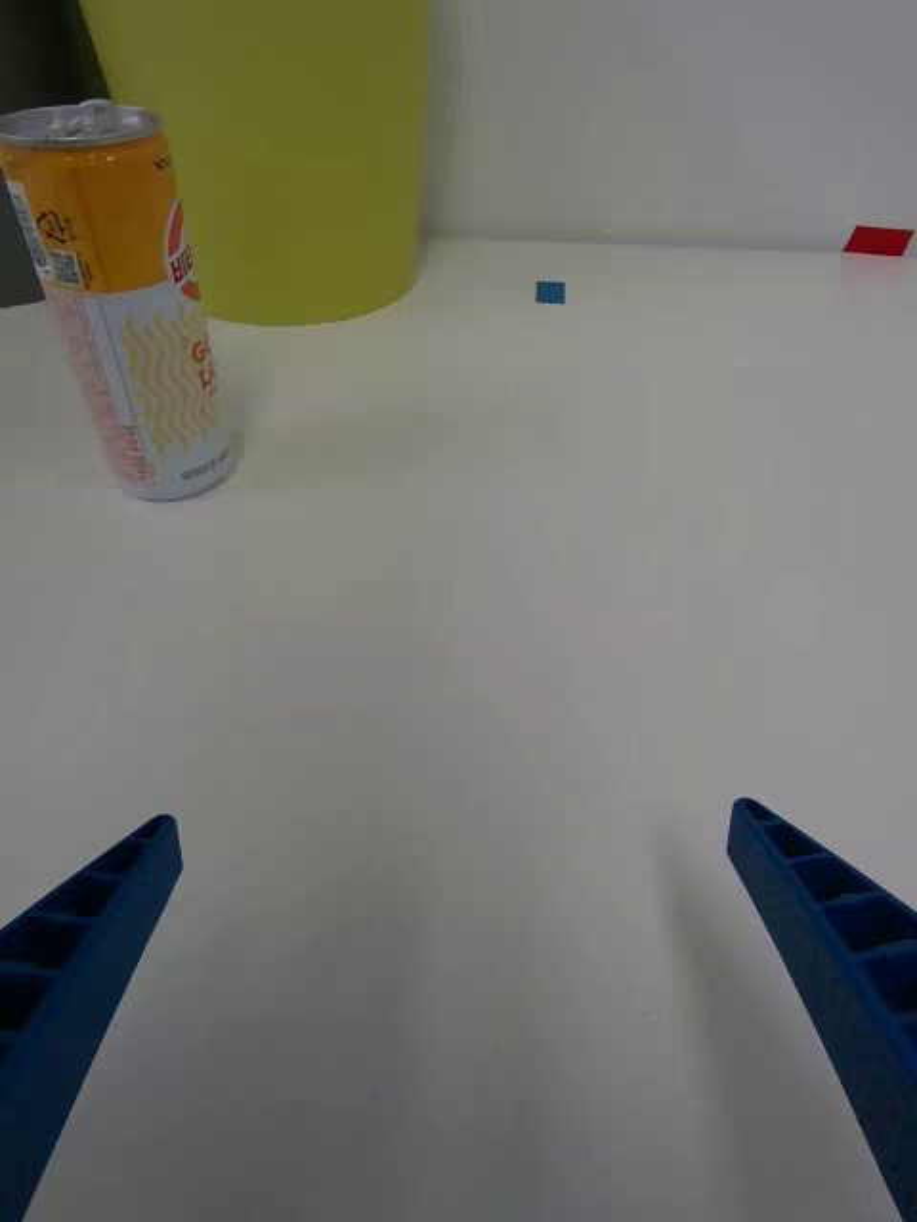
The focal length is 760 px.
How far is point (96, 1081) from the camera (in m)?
0.160
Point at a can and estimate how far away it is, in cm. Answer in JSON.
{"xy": [100, 210], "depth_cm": 23.5}
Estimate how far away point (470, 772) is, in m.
0.220
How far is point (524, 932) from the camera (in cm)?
18.6
